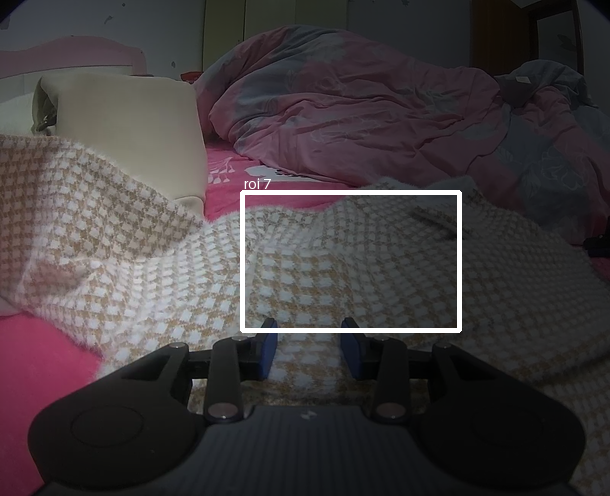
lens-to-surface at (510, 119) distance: 0.456m
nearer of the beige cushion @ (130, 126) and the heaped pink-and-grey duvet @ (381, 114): the beige cushion
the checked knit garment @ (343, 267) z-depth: 0.194m
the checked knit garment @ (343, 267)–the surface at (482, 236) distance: 0.179m
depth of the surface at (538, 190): 0.307m
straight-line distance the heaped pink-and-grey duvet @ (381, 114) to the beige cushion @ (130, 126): 0.456m
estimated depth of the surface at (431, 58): 1.638m
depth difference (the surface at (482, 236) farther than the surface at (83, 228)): 0.097m
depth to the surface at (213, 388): 0.070m
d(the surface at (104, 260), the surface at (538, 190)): 0.525m
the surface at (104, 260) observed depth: 0.176m
